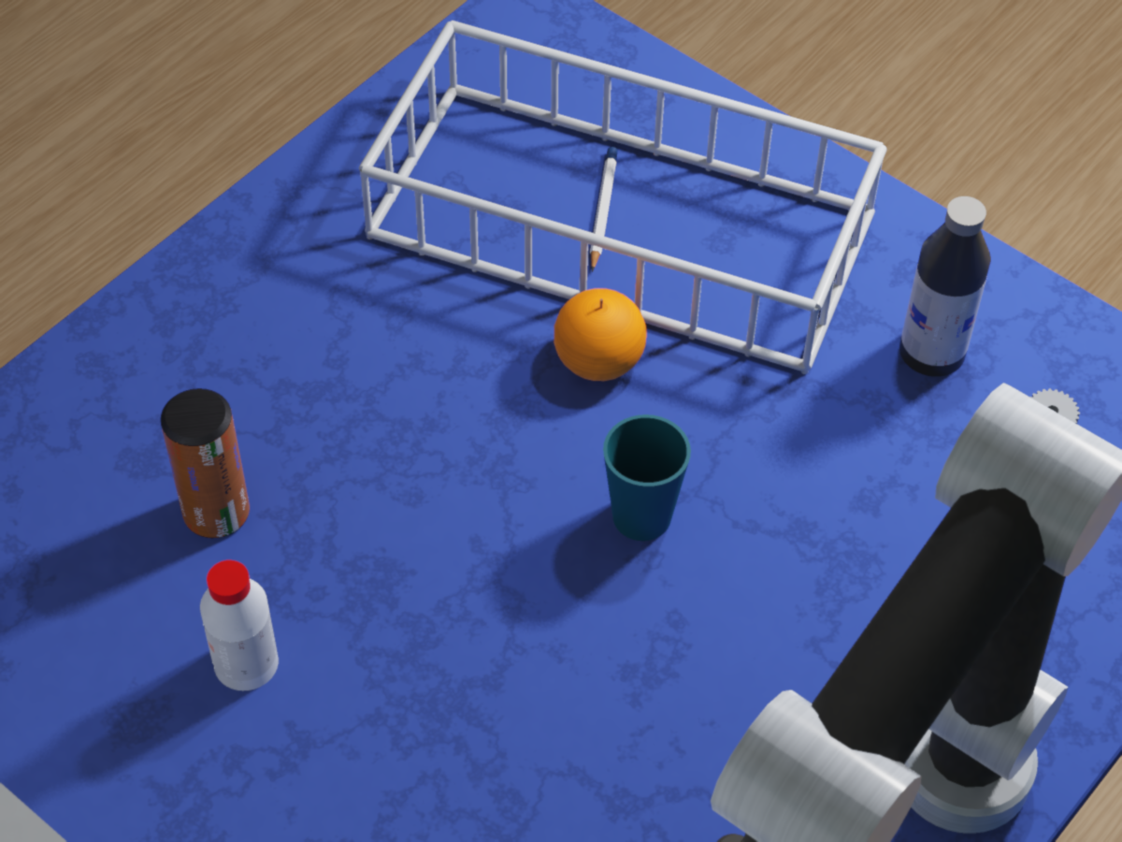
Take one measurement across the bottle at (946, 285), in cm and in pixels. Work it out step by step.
Real size ≈ 5.5 cm
Edges: (914, 277), (981, 294)
Size in pixels = √((981 − 914)² + (294 − 277)²) = 69 px
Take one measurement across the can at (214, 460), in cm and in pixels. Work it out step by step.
Real size ≈ 5.1 cm
Edges: (172, 469), (239, 456)
Size in pixels = √((239 − 172)² + (469 − 456)²) = 68 px
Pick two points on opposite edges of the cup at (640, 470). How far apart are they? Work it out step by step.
Real size ≈ 10.1 cm
Edges: (621, 534), (657, 416)
Size in pixels = √((657 − 621)² + (534 − 416)²) = 123 px
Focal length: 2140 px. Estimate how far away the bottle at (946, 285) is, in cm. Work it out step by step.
Depth = focal length × real size / size in pixels = 2140 × 5.5 / 69 = 170.6 cm
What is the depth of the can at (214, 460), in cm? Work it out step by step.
Depth = focal length × real size / size in pixels = 2140 × 5.1 / 68 = 160.5 cm
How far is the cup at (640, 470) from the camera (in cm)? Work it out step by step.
Depth = focal length × real size / size in pixels = 2140 × 10.1 / 123 = 175.7 cm
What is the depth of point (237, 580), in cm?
152.8
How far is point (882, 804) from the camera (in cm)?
109.2
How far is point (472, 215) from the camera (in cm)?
179.9
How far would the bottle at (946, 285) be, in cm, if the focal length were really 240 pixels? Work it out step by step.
Depth = focal length × real size / size in pixels = 240 × 5.5 / 69 = 19.1 cm
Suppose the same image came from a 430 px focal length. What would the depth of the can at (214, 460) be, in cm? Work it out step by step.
Depth = focal length × real size / size in pixels = 430 × 5.1 / 68 = 32.2 cm
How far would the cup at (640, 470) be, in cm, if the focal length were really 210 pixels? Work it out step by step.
Depth = focal length × real size / size in pixels = 210 × 10.1 / 123 = 17.2 cm
